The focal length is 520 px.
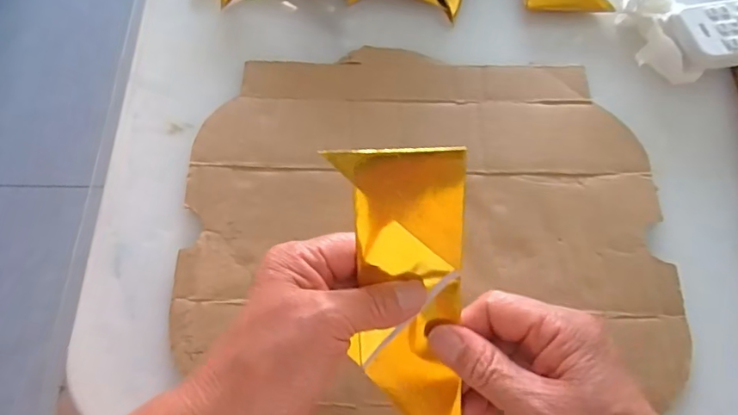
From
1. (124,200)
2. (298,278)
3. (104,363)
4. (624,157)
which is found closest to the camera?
(298,278)

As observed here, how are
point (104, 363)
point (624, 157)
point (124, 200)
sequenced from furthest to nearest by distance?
point (624, 157)
point (124, 200)
point (104, 363)

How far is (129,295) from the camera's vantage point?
32.7 cm

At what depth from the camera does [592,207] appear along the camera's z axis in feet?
1.211

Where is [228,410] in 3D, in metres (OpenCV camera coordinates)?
(-0.060, 0.085, 0.218)

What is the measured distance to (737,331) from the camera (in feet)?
1.135

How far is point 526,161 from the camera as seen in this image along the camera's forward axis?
0.378m

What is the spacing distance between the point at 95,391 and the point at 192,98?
0.211m

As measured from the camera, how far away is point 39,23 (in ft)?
3.126

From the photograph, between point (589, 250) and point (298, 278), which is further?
point (589, 250)

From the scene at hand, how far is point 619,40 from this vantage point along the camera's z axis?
16.70 inches

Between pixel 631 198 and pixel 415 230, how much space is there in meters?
0.190

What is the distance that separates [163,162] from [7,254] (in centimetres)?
62.0

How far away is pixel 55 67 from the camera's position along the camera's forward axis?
3.114 ft

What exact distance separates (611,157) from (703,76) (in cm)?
10.6

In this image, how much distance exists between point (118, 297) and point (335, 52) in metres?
0.241

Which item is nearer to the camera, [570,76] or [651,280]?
[651,280]

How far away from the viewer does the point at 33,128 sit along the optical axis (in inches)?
35.36

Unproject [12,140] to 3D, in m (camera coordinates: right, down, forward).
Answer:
(-0.636, -0.119, 0.868)

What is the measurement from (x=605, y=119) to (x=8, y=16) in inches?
40.81

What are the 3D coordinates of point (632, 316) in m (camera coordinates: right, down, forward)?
(0.158, 0.066, 0.342)

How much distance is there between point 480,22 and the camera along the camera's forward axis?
1.411 feet

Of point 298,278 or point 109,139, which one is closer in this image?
point 298,278
